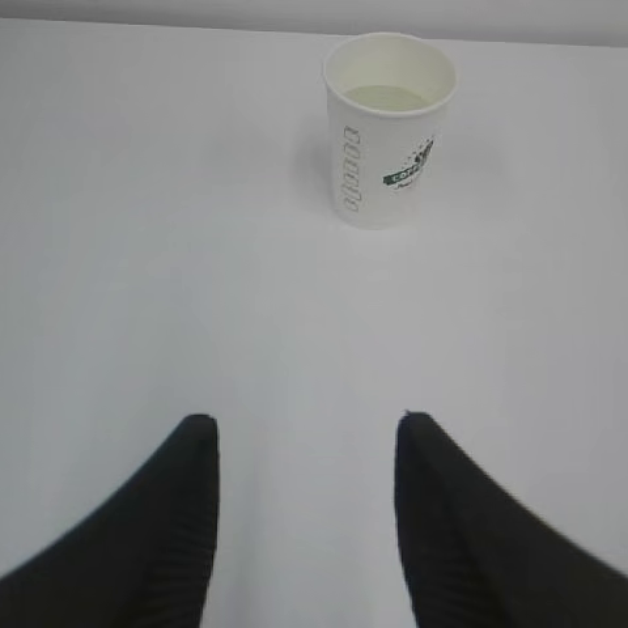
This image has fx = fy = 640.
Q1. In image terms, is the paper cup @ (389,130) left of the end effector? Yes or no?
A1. No

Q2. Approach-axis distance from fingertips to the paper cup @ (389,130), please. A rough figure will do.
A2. 0.31 m forward.

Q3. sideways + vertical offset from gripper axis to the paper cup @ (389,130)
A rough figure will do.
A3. 0.05 m right and 0.03 m up.

